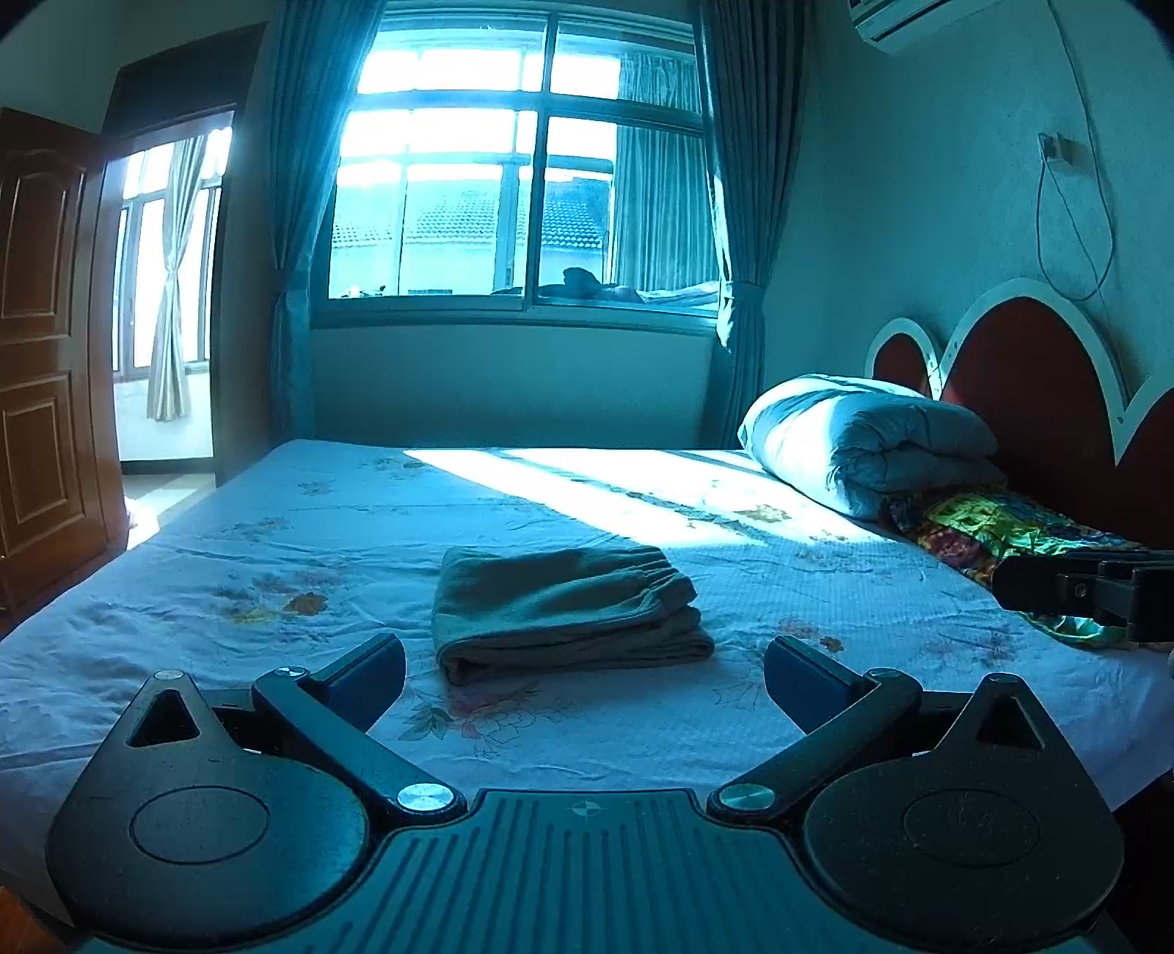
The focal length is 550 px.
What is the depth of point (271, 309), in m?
1.637
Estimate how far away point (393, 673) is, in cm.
12.3
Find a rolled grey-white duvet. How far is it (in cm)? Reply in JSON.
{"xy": [859, 441], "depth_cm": 104.8}
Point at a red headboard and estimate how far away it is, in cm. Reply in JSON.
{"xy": [1043, 360], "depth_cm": 95.6}
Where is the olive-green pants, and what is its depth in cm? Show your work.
Pixel: (566, 613)
Endpoints: (431, 620), (695, 592)
Size in the image = sqrt((695 - 431)^2 + (620 - 592)^2) = 265 px
Actual size: about 29.5 cm
Depth = focal length * actual size / size in the image = 550 * 29.5 / 265 = 61.2 cm
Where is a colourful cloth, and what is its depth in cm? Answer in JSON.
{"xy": [1013, 529], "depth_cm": 80.4}
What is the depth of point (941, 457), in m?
1.080
